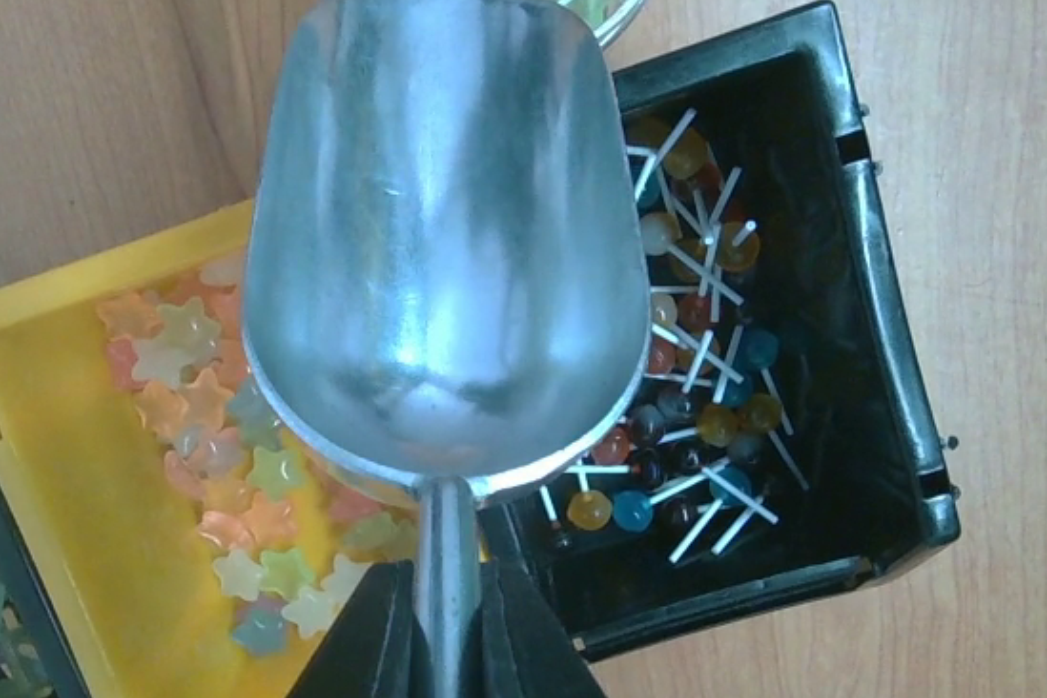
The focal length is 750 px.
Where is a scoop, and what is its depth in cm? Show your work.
Location: (451, 243)
Edges: (262, 390), (634, 390)
Apparent size = 634 - 262 = 372 px
Physical size ≈ 4.9 cm
Distance from the camera = focal length · physical size / apparent size = 750 · 4.9 / 372 = 9.9 cm
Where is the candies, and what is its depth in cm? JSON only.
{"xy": [212, 431], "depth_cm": 26.5}
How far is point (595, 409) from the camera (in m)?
0.097
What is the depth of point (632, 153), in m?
0.231
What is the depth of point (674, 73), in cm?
17.6
